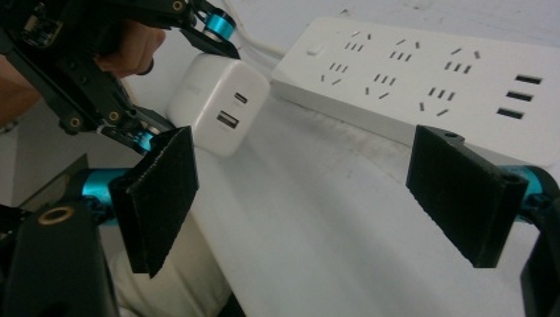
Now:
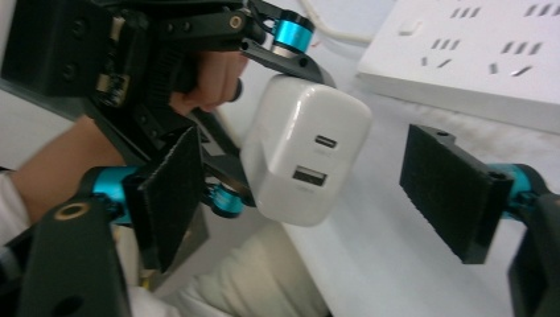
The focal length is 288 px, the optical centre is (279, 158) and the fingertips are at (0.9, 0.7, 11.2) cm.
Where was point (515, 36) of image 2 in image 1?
[382, 70]
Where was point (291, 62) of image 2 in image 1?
[218, 45]
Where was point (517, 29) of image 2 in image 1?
[383, 66]
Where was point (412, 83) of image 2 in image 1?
[313, 94]
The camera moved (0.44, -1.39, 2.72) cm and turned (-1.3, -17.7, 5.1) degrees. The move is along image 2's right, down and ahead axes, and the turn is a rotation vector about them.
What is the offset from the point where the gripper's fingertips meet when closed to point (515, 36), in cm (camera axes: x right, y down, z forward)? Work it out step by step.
Match in image 1: (382, 70)
Lens distortion: small
Corrected for the turn = (382, 70) rotated by (1.3, 17.7, -5.1) degrees = (489, 31)
Shift in x = 489 − 515 = -26 px
Pixels from centre = 489 − 279 = 210 px
Depth = (focal length × move right − pixels from centre × move ahead) ÷ shift = (288 × 0.44 − 210 × 2.72) ÷ (-26) = (126.72 − 571.2) ÷ (-26) = -444.48 ÷ (-26) = 17.1 cm
Right of the camera ≈ 14.2 cm
Down from the camera ≈ -7.3 cm
From the fingertips = (right, down, depth) − fingertips = (14.2, -7.3, 17.1) − (0.9, 0.7, 11.2) = (13.3, -8.0, 5.9) cm
If I closed now, would that point be between the fingertips? no
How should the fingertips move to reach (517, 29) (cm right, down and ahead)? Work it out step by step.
Match in image 1: (383, 66)
Lens distortion: small
Corrected for the turn = (383, 66) rotated by (1.3, 17.7, -5.1) degrees = (490, 26)
Shift in x = 490 − 517 = -27 px
Pixels from centre = 490 − 279 = 211 px
Depth = (focal length × move right − pixels from centre × move ahead) ÷ shift = (288 × 0.44 − 211 × 2.72) ÷ (-27) = (126.72 − 573.92) ÷ (-27) = -447.2 ÷ (-27) = 16.6 cm
Right of the camera = (x − centre x) × depth ÷ focal length = (517 − 279) × 16.6 ÷ 288 = 13.7 cm
Down from the camera = (y − centre y) × depth ÷ focal length = (29 − 158) × 16.6 ÷ 288 = -7.4 cm
From the fingertips = (right, down, depth) − fingertips = (13.7, -7.4, 16.6) − (0.9, 0.7, 11.2) = (12.8, -8.1, 5.4) cm
If I closed now, would that point be between the fingertips? no
